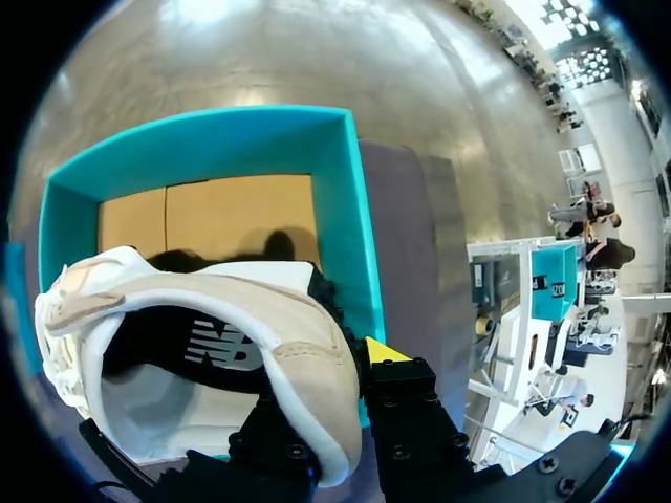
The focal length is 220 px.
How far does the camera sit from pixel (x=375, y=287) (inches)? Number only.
6.9

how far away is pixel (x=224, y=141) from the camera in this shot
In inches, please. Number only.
6.6

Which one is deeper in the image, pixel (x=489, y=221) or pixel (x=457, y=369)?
pixel (x=489, y=221)

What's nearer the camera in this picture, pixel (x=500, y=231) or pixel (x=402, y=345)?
pixel (x=402, y=345)

